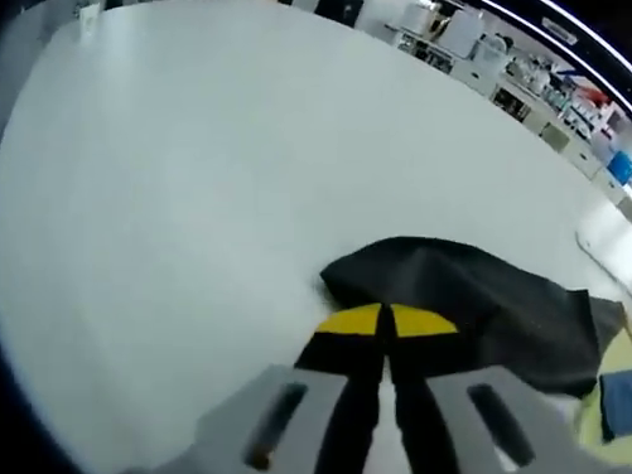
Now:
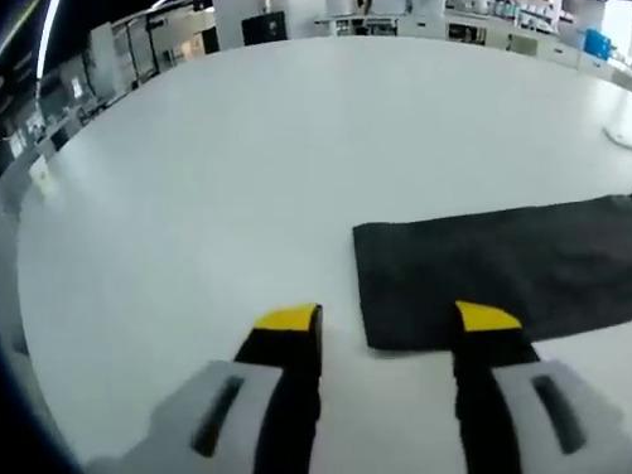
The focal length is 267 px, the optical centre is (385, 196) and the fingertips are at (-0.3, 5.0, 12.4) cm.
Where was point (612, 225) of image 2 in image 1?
[534, 299]
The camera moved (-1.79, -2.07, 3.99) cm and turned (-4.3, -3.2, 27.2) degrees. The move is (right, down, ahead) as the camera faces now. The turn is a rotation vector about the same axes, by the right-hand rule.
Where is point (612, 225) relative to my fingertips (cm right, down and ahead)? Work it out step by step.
Match in image 1: (534, 299)
Lens distortion: too large to triangulate
Depth by eye ≈ 17.2 cm
Right of the camera ≈ 20.2 cm
Down from the camera ≈ 2.5 cm
Offset = (right, down, depth) - fingertips = (20.2, 2.5, 17.2) - (-0.3, 5.0, 12.4) = (20.5, -2.5, 4.8) cm
Between the fingers? no
